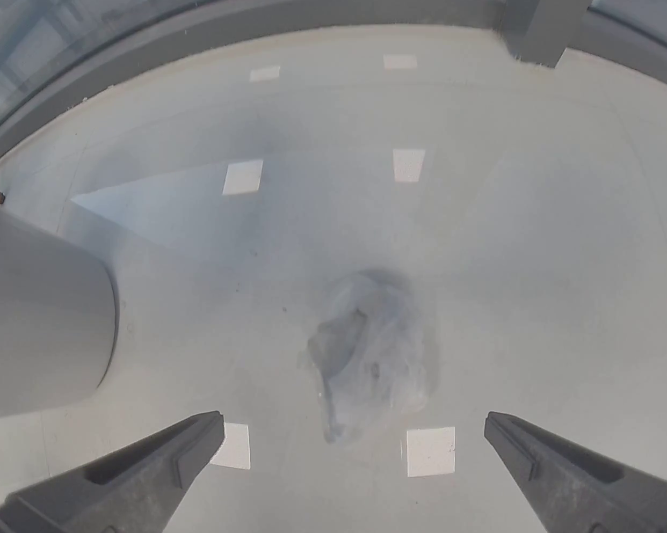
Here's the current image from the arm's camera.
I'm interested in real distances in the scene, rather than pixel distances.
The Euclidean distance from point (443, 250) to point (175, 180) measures 281 mm.
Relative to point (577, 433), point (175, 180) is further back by 128 mm.
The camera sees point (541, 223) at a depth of 205 mm.
